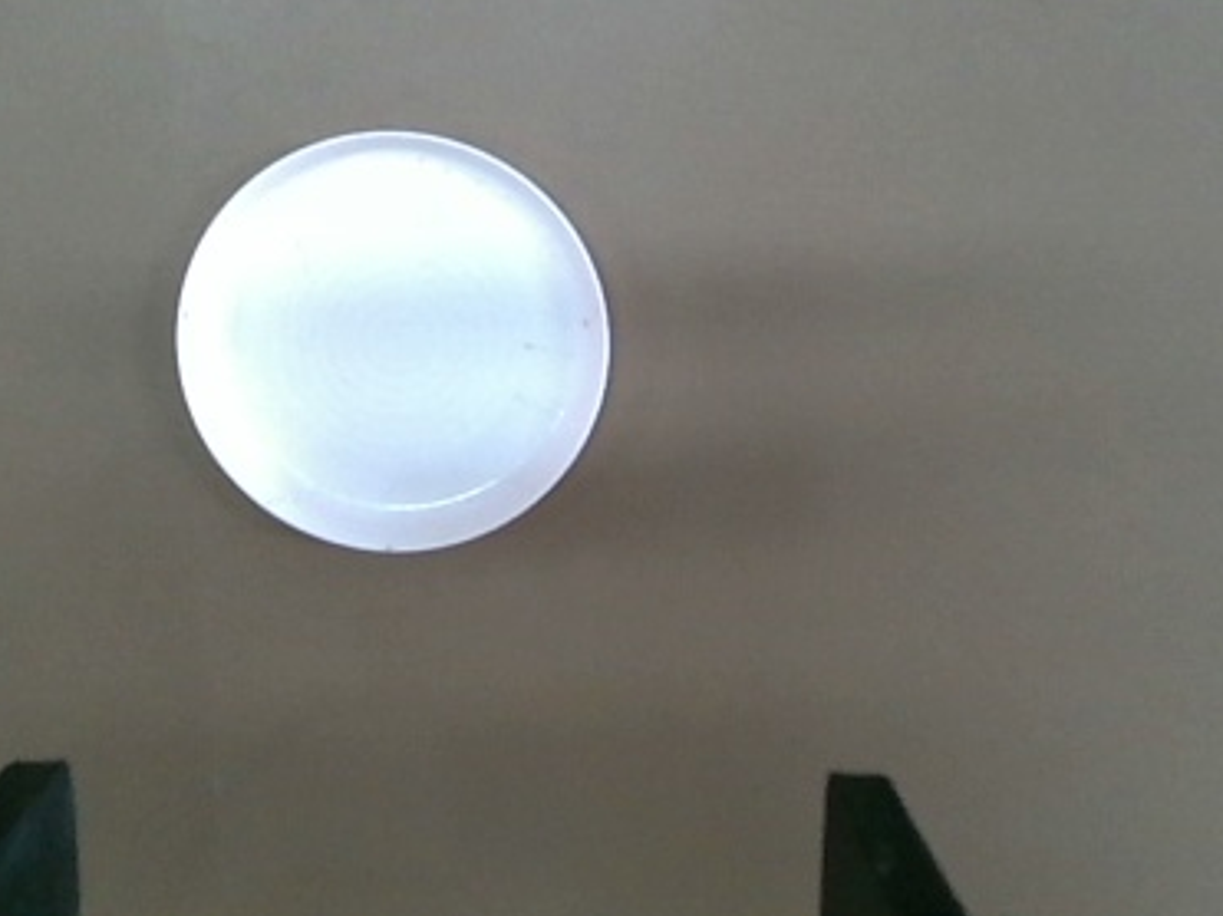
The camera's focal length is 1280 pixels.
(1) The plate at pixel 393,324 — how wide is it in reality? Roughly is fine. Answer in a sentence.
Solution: My estimate is 18 cm.
